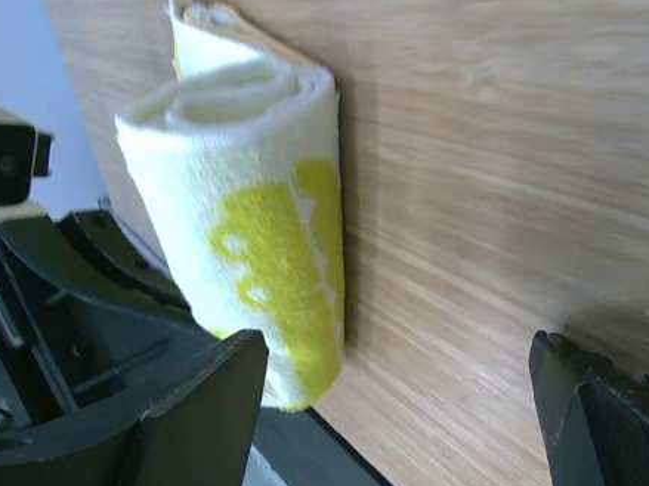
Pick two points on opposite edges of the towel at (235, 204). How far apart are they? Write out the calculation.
Actual size ≈ 6.2 cm
Endpoints: (147, 208), (339, 200)
Size in the image = sqrt((339 - 147)^2 + (208 - 200)^2) = 192 px
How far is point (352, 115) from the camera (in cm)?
18.8
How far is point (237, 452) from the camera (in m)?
0.12
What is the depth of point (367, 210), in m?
0.20
